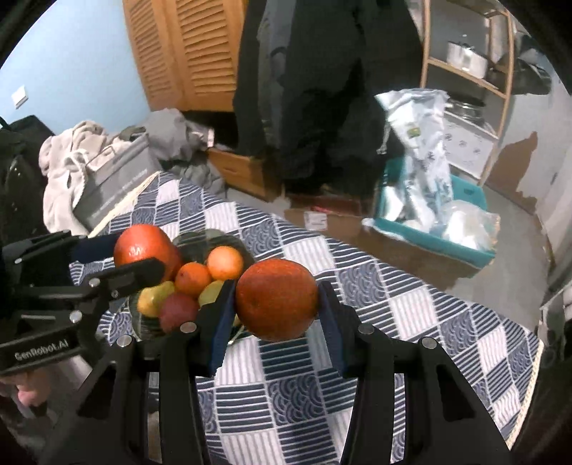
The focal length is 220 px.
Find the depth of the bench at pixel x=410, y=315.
11.5in
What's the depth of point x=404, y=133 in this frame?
14.8in
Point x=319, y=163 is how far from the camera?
24.0in
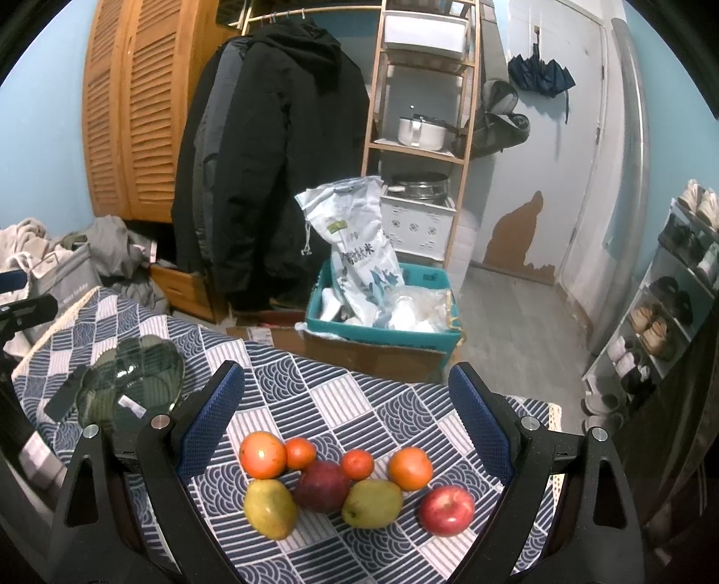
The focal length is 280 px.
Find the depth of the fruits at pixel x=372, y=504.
9.5in
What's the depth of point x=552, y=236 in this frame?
54.0in
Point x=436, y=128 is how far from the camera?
26.5in
